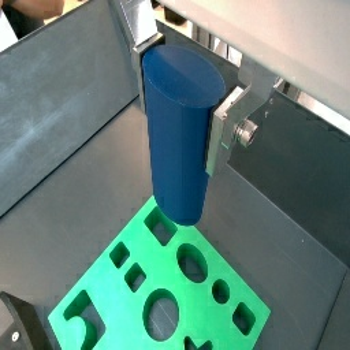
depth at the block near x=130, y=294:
12.7 inches
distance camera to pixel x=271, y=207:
16.8 inches
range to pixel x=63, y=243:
16.4 inches
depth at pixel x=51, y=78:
19.3 inches
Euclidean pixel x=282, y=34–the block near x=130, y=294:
12.6 inches
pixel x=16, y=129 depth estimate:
18.0 inches
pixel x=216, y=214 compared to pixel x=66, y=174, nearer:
Pixel x=216, y=214
